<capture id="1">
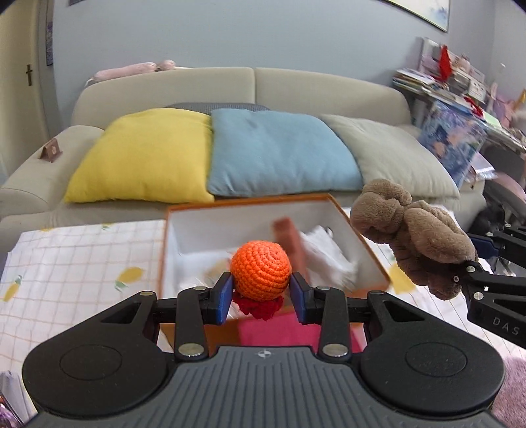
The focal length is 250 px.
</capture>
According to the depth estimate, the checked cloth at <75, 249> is 0.426 metres from the camera.
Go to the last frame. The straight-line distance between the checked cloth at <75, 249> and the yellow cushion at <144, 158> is 0.278 metres.
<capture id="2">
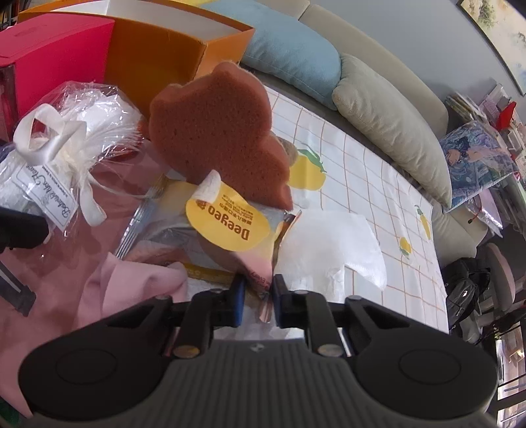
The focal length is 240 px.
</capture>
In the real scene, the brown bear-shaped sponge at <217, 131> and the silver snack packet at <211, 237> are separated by 0.064 metres, point to point.
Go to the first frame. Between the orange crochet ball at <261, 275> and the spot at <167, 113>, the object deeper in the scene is the spot at <167, 113>.
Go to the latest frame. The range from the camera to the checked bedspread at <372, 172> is 0.431 metres.
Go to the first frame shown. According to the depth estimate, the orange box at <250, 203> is 0.418 metres from the camera.
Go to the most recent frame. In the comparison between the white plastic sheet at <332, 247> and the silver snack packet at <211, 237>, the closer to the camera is the silver snack packet.
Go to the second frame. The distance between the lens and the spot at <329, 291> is 0.175 metres.
